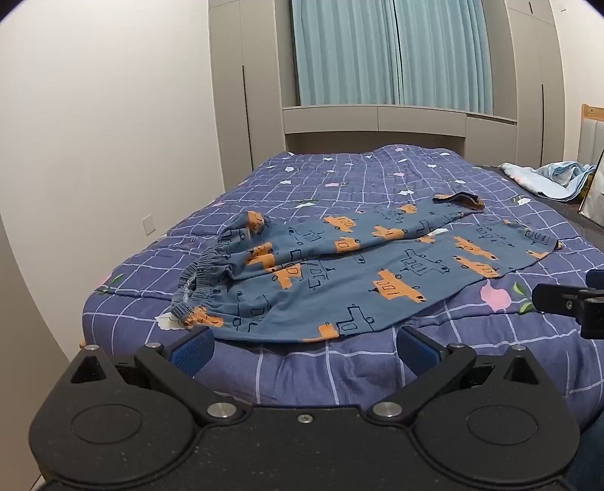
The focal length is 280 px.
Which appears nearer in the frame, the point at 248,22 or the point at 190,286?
the point at 190,286

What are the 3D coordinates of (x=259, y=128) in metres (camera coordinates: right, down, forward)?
(-0.349, -0.987, 1.945)

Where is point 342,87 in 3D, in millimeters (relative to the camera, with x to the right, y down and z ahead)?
(316, -1482, 2084)

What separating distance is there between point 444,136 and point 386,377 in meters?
2.105

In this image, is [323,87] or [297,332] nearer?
[297,332]

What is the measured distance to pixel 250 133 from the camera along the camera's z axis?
197.3 cm

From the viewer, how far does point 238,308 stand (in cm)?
30.7

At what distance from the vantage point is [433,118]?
1680 millimetres

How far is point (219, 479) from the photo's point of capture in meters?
0.038

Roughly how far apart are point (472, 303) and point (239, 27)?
2.337 m

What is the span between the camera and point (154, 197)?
1.429 meters

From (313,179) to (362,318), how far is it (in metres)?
0.716

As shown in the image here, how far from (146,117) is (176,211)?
2.056 ft

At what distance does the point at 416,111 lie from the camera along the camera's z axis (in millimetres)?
1688

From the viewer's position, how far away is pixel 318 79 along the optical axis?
208.6 centimetres

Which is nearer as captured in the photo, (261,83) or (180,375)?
(180,375)

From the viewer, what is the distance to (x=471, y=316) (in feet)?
0.848

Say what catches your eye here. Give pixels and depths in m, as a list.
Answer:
- pants (339, 272): 0.384 m
- bed (377, 363): 0.231 m
